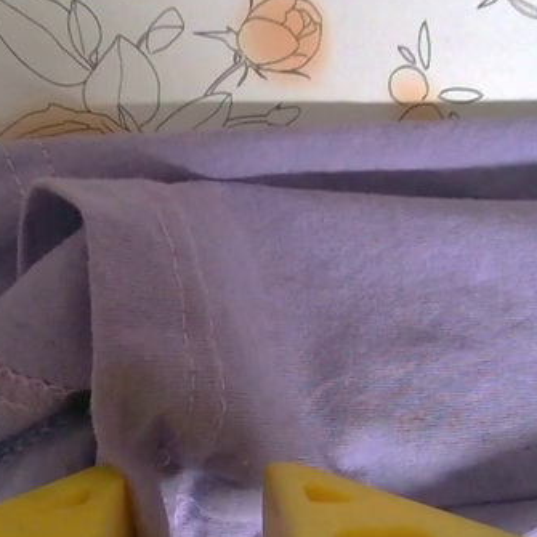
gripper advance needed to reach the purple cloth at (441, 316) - 0.033 m
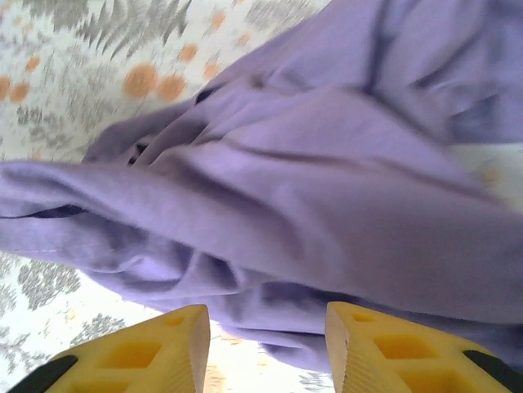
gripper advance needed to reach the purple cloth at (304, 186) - 0.056 m
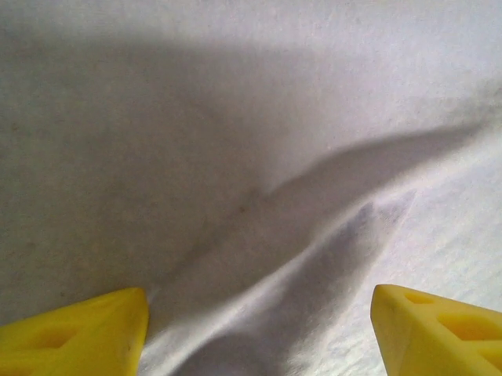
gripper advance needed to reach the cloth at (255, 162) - 0.030 m
